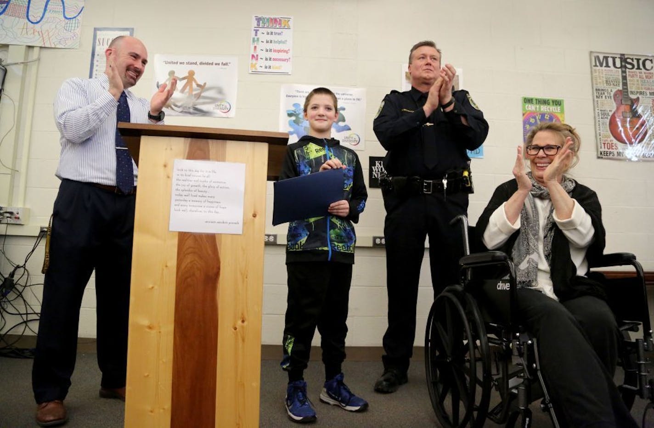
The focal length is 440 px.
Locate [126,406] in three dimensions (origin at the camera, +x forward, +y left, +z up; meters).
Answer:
(1.09, 0.50, -0.48)

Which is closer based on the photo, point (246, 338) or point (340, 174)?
point (246, 338)

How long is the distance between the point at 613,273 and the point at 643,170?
3.03ft

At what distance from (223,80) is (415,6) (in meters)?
1.46

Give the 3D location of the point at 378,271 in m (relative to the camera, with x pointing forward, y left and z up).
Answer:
(2.94, -0.35, -0.39)

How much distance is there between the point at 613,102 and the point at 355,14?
200 centimetres

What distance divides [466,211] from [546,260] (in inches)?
26.6

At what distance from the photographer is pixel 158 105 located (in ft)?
5.67

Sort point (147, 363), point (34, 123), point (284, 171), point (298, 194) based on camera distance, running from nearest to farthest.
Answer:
point (147, 363), point (298, 194), point (284, 171), point (34, 123)

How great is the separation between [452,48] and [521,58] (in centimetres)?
52

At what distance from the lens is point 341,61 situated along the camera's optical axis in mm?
3041

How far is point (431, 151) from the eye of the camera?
2232 millimetres

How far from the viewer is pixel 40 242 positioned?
284 centimetres

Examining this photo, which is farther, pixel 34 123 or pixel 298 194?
pixel 34 123

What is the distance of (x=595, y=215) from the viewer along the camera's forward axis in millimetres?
1653

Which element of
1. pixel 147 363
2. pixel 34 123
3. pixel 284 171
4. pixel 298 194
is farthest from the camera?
pixel 34 123

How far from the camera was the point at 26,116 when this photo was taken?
2.91 m

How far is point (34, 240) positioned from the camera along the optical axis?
284cm

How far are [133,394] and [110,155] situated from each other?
1.12 m

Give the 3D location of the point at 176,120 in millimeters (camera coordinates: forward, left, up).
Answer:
(2938, 1014, 633)

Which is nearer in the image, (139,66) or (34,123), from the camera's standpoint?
(139,66)

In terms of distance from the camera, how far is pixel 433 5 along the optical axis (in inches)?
123

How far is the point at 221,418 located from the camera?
3.65 ft
